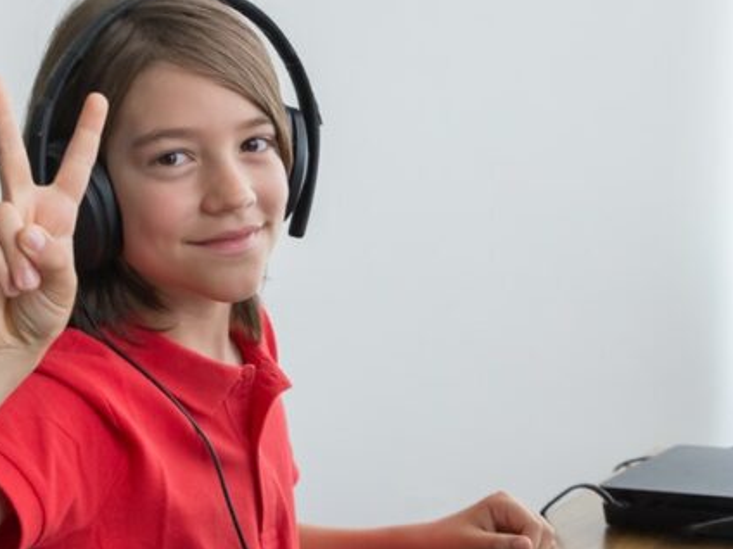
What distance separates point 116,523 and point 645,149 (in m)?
1.61

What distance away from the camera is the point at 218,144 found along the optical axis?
121 centimetres

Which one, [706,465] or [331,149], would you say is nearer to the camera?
[706,465]

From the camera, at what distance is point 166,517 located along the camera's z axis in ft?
3.78

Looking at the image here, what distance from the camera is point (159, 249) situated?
1.18 m

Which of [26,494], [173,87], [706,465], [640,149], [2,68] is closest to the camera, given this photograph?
[26,494]

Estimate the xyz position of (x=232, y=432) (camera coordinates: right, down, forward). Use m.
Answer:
(-0.10, 0.12, 1.24)

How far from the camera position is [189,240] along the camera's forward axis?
1.18 meters

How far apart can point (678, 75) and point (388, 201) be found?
0.51 metres

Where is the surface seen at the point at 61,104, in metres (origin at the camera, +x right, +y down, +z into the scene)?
(-0.23, -0.13, 1.22)

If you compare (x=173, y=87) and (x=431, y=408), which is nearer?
(x=173, y=87)

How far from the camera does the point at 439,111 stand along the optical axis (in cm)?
249

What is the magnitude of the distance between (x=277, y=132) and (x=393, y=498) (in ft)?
4.29

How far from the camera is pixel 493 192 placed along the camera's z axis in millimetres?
2524

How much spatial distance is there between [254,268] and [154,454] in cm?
16

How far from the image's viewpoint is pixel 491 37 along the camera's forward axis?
250 centimetres

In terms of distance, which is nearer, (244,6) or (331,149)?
(244,6)

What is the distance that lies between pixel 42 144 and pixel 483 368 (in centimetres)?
151

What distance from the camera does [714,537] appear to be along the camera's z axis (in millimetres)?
1404

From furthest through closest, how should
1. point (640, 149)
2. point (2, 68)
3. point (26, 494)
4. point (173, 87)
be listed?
point (640, 149), point (2, 68), point (173, 87), point (26, 494)

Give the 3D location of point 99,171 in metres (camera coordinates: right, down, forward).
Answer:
(-0.19, -0.07, 1.16)

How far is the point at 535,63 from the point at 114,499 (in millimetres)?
1538

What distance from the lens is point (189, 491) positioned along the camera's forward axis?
3.86 feet
